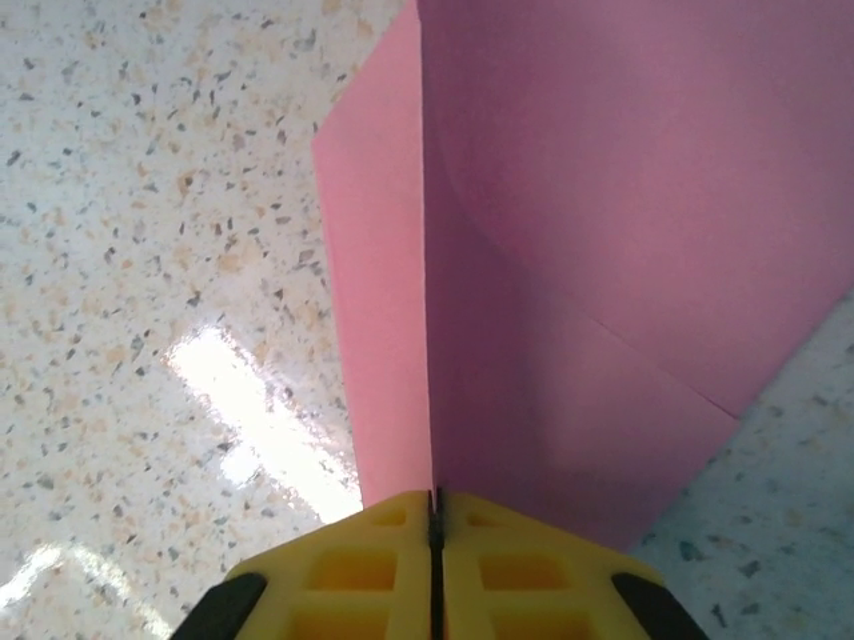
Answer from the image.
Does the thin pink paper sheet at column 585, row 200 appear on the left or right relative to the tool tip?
right

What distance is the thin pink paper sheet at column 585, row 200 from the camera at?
9.4 centimeters

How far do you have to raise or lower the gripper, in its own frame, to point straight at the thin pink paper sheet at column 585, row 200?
up: 5.1 centimeters

